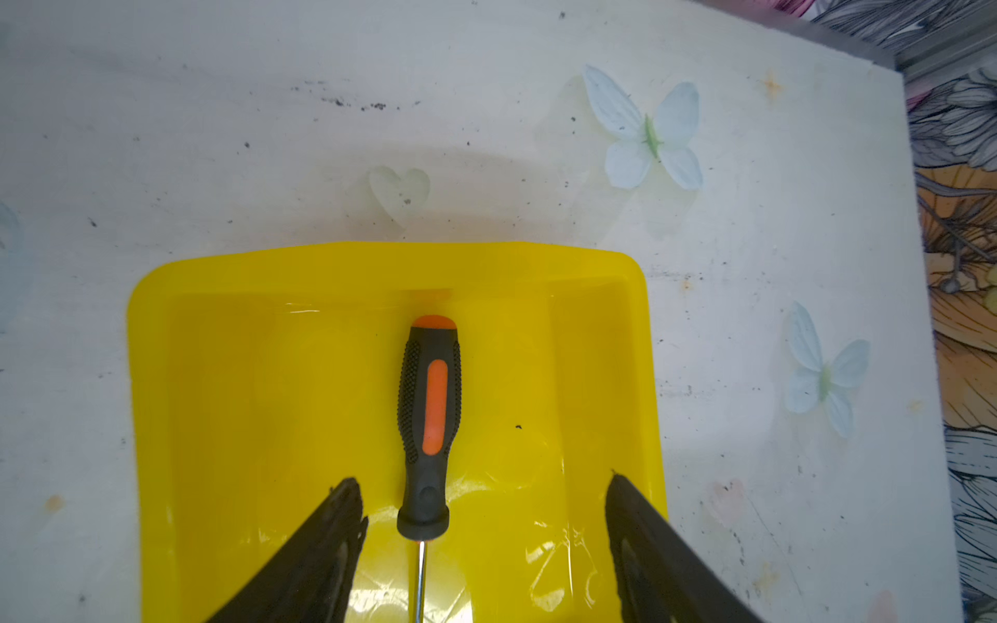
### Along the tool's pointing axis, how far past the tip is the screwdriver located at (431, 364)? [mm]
Approximately 72 mm.

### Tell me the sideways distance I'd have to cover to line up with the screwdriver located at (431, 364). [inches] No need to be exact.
1 in left to line up with the screwdriver located at (431, 364).

